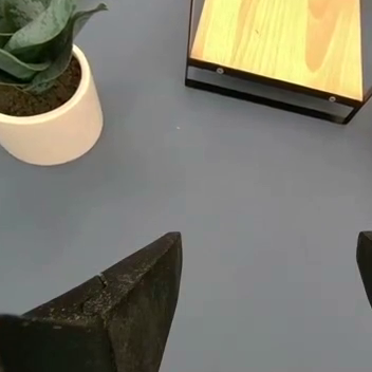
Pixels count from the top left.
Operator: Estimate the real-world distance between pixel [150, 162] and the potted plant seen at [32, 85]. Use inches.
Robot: ~5 inches.
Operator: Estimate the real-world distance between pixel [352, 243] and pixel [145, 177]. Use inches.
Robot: ~9 inches.
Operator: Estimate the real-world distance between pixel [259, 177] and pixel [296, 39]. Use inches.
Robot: ~7 inches.
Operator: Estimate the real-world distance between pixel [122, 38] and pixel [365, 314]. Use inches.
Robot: ~15 inches.
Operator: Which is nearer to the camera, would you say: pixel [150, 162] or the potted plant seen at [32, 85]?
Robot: The potted plant seen at [32, 85].
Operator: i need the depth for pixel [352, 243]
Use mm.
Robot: ~331 millimeters.
